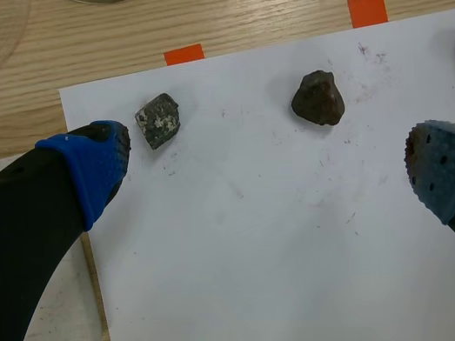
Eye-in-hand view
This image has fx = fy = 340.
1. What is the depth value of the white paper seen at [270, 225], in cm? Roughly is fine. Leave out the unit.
18
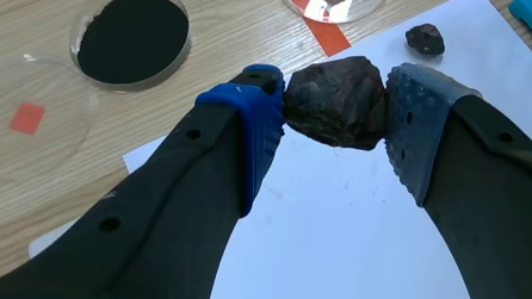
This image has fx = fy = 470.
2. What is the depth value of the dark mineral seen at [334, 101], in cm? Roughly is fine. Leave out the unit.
13
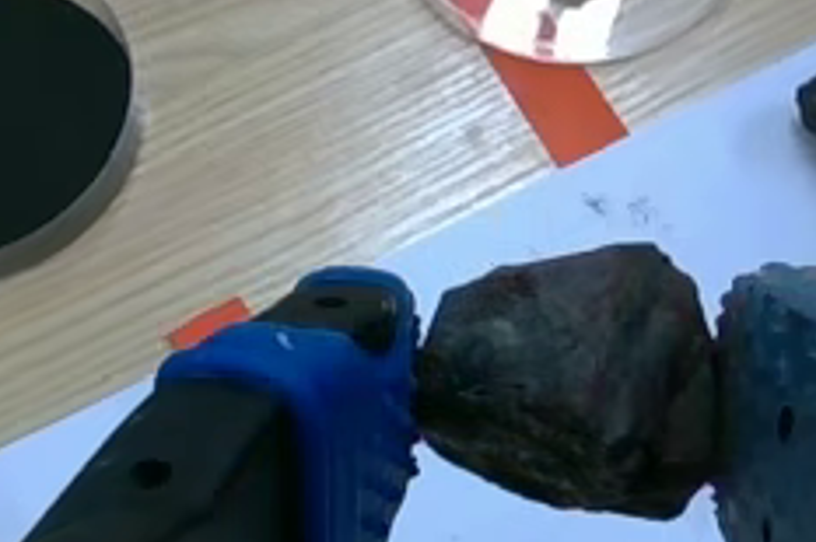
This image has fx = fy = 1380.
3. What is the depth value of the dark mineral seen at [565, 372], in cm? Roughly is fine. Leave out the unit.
13
